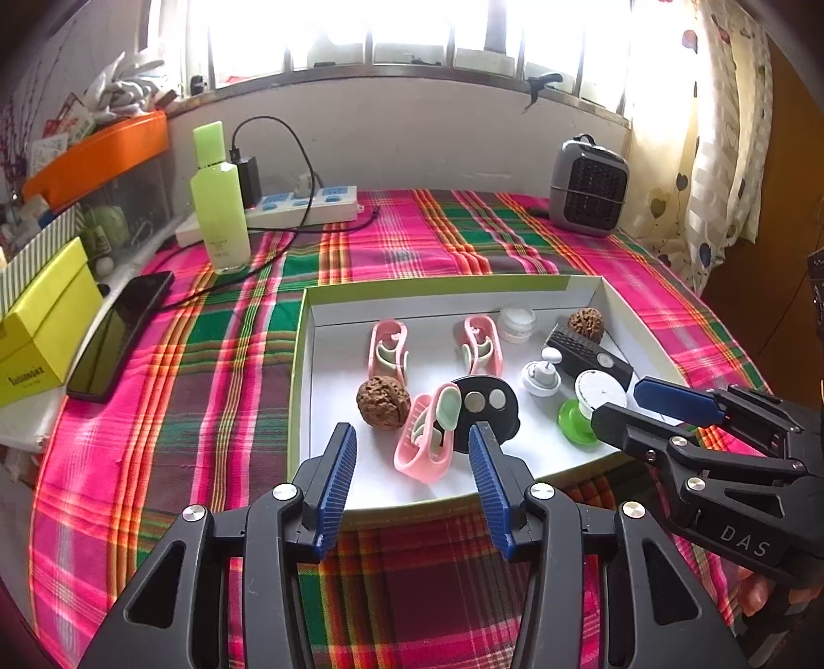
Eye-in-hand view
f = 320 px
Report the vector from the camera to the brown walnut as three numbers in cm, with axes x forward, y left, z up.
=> (15.5, 1.4, -2.6)
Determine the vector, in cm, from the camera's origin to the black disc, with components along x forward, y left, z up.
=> (15.5, -3.6, -2.9)
